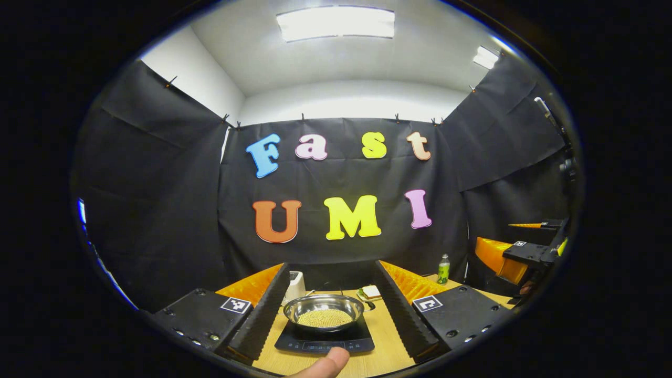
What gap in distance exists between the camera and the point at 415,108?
1706 mm

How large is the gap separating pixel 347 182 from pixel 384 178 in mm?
255

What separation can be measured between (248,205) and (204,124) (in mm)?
734

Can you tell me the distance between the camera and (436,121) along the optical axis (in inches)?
51.95

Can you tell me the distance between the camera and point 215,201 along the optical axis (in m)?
0.879

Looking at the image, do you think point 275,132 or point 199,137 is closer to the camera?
point 199,137

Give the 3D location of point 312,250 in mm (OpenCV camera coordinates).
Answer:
(-130, 395, 929)

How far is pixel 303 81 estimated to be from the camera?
1999 mm

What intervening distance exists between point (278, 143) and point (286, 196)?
46.3cm

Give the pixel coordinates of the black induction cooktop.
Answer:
(325,341)

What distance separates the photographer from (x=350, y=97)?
5.973 ft

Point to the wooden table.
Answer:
(386, 341)

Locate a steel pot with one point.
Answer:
(324, 311)

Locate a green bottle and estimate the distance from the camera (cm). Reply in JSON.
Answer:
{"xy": [443, 269], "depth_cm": 59.7}

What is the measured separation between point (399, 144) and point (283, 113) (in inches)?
57.31

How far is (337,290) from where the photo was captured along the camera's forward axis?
2.757 ft

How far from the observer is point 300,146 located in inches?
44.81

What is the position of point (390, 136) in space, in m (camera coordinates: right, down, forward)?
(0.440, -0.484, 1.185)

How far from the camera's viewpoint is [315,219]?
3.252ft

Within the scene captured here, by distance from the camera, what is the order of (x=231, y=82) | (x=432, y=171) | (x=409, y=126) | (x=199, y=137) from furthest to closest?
1. (x=231, y=82)
2. (x=409, y=126)
3. (x=432, y=171)
4. (x=199, y=137)
